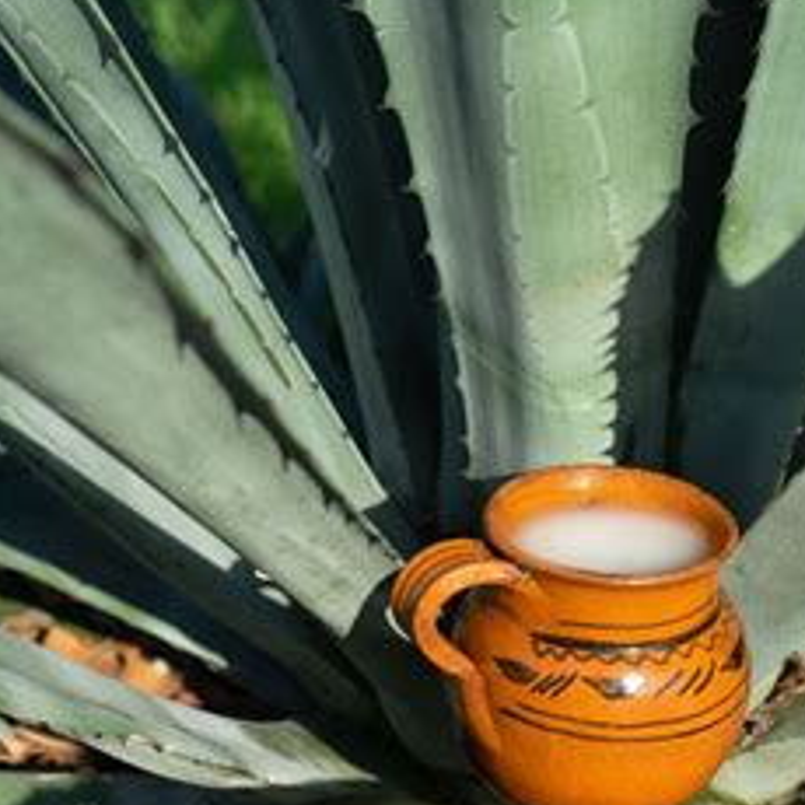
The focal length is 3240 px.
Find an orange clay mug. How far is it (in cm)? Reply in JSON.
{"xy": [586, 649], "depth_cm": 101.2}
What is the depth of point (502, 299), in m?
1.023
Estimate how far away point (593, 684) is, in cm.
101.7
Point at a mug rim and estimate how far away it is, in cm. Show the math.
Pixel: (600, 575)
Edges: (484, 516), (736, 537)
Size in pixels = sqrt((736 - 484)**2 + (537 - 516)**2) = 253 px
Actual size ~ 8.0 cm
Depth = focal length * actual size / size in pixels = 3240 * 8.0 / 253 = 102.5 cm
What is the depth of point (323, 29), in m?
1.111
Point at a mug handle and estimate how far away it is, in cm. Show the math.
Pixel: (432, 603)
Edges: (439, 544), (488, 750)
Size in pixels = sqrt((488 - 439)**2 + (750 - 544)**2) = 212 px
Actual size ~ 6.6 cm
Depth = focal length * actual size / size in pixels = 3240 * 6.6 / 212 = 100.9 cm
